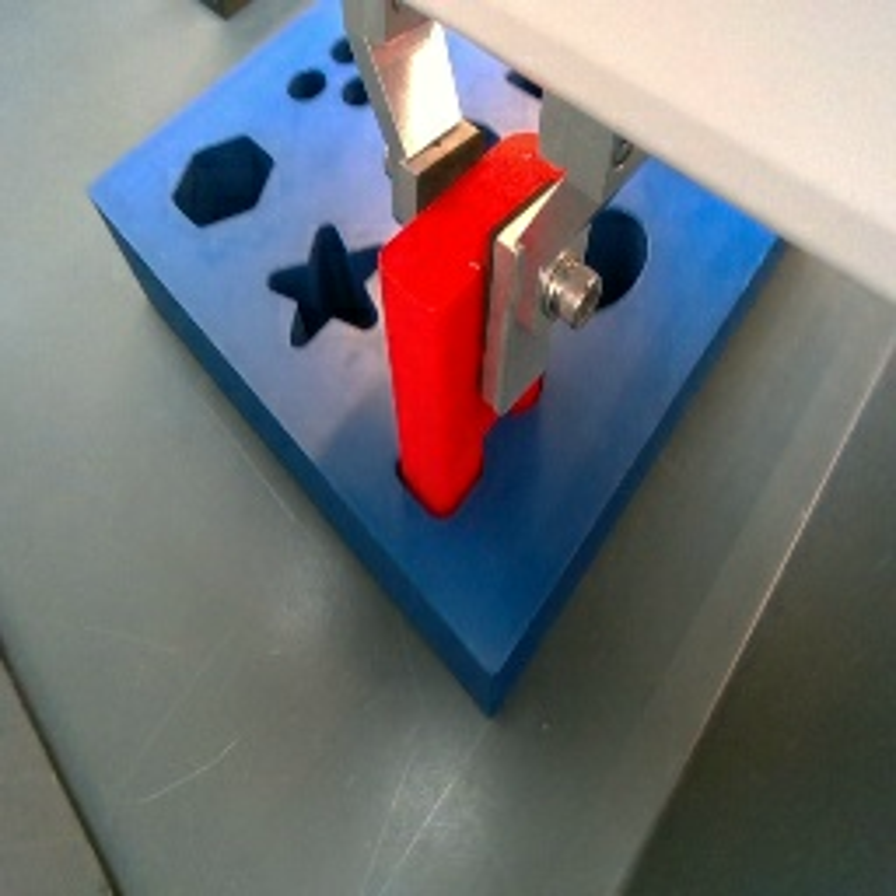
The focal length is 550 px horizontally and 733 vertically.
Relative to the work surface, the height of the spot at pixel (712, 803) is 0 mm.
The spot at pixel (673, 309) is 50 mm above the work surface.
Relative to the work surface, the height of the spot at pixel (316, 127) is 51 mm.
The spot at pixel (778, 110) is 159 mm above the work surface.
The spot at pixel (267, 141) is 51 mm above the work surface.
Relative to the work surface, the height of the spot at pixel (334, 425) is 50 mm.
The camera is 199 mm above the work surface.
